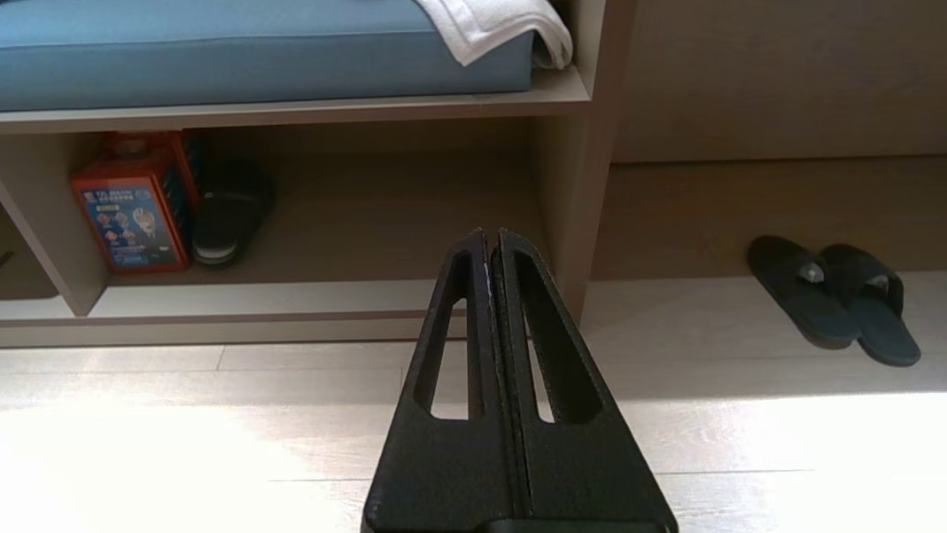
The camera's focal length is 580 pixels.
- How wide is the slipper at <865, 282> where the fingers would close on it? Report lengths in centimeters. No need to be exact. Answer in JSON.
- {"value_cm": 10}
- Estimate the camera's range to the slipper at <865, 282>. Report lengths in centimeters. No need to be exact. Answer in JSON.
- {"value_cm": 97}
